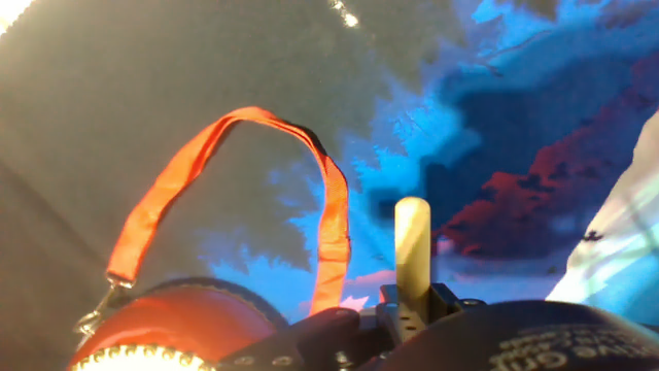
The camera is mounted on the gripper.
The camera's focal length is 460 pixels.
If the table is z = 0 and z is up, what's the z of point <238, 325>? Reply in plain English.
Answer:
Relative to the table, the height of point <238, 325> is 53 millimetres.
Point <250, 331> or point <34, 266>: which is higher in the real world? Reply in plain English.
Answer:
Of point <250, 331> and point <34, 266>, point <250, 331> is higher.
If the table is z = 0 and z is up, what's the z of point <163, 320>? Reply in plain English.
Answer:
Measured up from the table, point <163, 320> is at 73 millimetres.
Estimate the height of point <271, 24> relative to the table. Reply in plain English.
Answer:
Measured up from the table, point <271, 24> is at 0 millimetres.
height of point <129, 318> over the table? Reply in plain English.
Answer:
Measured up from the table, point <129, 318> is at 70 millimetres.
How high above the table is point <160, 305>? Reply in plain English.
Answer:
Relative to the table, the height of point <160, 305> is 54 millimetres.
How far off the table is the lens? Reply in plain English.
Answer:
The lens's height over the table is 377 millimetres.
